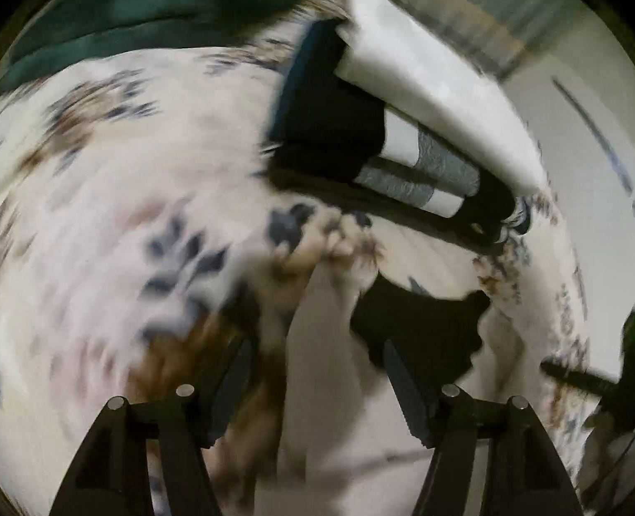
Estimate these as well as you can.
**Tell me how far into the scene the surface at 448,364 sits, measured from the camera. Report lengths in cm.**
21.6cm

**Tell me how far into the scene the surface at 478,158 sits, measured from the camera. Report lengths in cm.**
17.1cm

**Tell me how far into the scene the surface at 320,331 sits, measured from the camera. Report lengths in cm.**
19.0cm

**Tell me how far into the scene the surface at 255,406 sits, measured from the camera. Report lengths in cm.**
15.3cm

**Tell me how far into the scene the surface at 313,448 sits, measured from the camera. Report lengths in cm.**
15.2cm

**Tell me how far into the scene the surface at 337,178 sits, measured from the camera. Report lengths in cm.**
20.0cm

